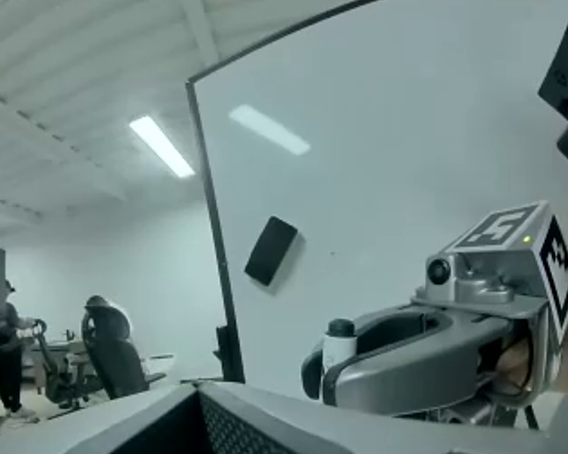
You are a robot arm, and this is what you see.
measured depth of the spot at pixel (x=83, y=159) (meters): 2.52
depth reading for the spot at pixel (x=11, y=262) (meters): 3.11
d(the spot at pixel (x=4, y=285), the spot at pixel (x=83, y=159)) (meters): 1.81
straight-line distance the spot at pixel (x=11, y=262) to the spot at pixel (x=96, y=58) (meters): 4.11
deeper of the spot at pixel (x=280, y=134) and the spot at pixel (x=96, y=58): spot at pixel (x=96, y=58)
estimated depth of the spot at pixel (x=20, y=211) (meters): 3.00
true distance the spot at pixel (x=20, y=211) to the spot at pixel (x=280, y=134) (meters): 4.78
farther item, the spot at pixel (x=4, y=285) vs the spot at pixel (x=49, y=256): spot at pixel (x=49, y=256)
